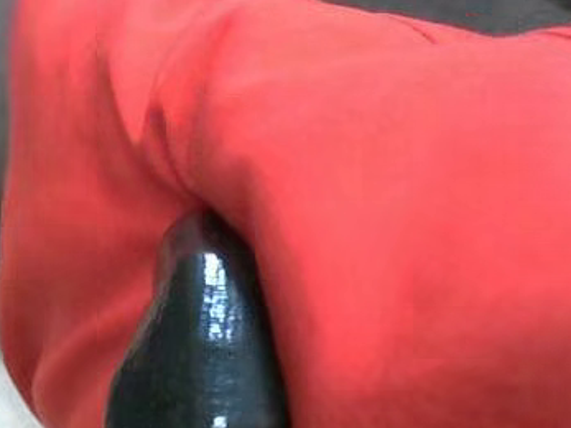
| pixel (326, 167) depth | 3 in |
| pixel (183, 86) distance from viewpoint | 4 in |
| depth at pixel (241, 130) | 3 in |
